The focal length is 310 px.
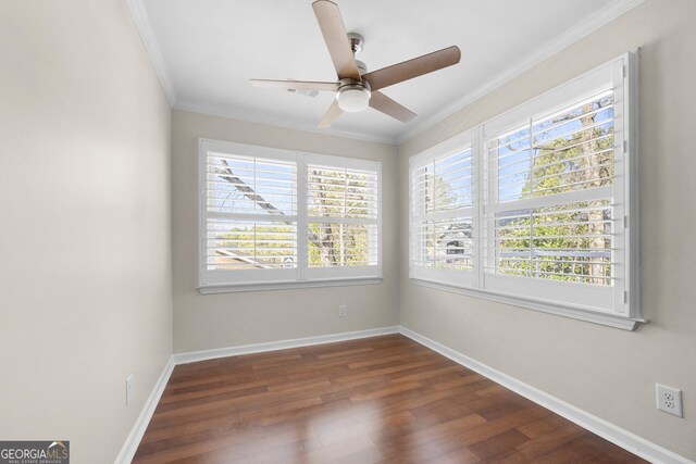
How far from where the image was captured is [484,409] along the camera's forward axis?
214 cm

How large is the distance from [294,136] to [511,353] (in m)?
2.96

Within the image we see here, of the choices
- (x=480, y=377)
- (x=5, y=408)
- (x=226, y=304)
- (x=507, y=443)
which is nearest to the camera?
(x=5, y=408)

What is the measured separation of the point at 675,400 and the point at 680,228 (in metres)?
0.86

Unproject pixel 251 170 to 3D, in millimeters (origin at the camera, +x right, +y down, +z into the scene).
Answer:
(-1004, -647, 3186)

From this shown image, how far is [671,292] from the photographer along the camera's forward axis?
5.14 feet

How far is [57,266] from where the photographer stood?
101 centimetres

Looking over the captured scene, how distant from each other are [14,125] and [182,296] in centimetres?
242

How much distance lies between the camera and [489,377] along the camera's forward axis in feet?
8.49

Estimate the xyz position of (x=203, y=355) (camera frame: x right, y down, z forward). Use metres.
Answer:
(-1.41, 1.22, 3.00)

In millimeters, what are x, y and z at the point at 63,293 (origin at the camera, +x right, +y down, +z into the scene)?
(-975, 213, 1047)

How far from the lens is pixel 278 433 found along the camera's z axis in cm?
188

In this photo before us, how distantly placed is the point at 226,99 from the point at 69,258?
2.28 meters

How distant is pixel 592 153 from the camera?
1862 mm

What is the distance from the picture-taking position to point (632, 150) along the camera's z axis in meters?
1.69

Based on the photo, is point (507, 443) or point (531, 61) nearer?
point (507, 443)

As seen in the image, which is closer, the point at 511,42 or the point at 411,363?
the point at 511,42

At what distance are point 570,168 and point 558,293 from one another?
838mm

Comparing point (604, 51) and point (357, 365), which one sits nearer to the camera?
point (604, 51)

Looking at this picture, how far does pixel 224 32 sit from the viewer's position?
1.99 meters

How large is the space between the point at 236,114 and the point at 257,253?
4.77 feet

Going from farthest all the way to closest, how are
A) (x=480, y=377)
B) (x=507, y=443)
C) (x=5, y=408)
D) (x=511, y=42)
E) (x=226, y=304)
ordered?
(x=226, y=304)
(x=480, y=377)
(x=511, y=42)
(x=507, y=443)
(x=5, y=408)

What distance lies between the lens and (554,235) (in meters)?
2.10
